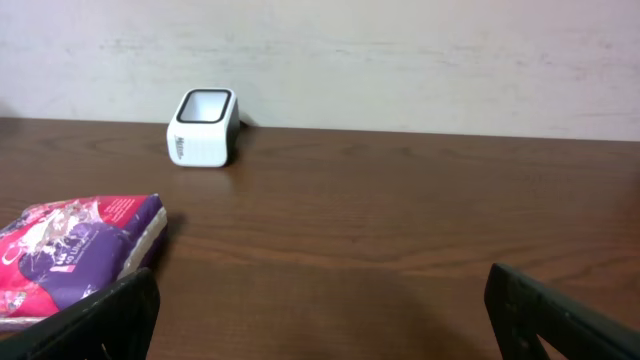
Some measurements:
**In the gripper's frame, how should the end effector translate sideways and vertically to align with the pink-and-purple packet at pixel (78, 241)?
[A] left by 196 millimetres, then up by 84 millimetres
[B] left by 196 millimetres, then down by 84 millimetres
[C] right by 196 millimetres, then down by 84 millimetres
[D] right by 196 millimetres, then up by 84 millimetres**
B

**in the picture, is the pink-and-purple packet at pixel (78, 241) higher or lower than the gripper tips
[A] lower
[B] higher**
B

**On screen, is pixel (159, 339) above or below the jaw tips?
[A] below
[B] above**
A

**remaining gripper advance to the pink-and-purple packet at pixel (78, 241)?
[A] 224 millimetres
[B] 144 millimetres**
B

